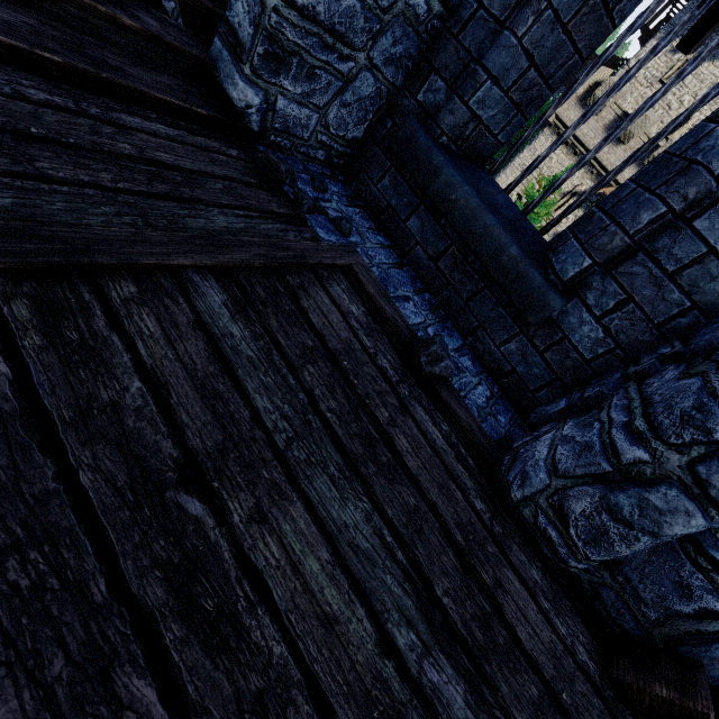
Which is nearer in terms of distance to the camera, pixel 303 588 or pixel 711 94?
pixel 303 588

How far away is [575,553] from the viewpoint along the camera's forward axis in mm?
1744

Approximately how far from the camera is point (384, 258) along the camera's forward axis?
303 cm

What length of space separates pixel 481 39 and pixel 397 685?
3.71m

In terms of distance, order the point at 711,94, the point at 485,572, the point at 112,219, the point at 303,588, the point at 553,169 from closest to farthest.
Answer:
the point at 303,588 < the point at 112,219 < the point at 485,572 < the point at 711,94 < the point at 553,169

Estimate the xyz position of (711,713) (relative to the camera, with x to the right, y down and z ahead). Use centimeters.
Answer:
(153, 154, 156)

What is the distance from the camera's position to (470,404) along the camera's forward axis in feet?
8.42

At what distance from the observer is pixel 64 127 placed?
1.63m

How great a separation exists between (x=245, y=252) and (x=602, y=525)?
6.94 ft

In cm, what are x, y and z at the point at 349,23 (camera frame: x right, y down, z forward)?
(-6, -214, 229)

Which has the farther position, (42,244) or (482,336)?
(482,336)

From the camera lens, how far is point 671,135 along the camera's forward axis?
1100 inches

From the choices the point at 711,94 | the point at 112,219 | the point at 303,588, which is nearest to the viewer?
the point at 303,588

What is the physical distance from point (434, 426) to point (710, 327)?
170 centimetres

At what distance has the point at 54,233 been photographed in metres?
1.19

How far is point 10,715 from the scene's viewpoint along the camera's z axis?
66cm

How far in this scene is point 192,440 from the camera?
3.74ft

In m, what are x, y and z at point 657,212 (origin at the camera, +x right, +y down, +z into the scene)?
(1.83, -0.90, 2.20)

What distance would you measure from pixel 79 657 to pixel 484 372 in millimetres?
2872

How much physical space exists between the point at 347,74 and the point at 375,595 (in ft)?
10.4

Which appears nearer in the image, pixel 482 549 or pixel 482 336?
pixel 482 549

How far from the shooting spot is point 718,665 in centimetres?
172

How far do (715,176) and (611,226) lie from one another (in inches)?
20.1
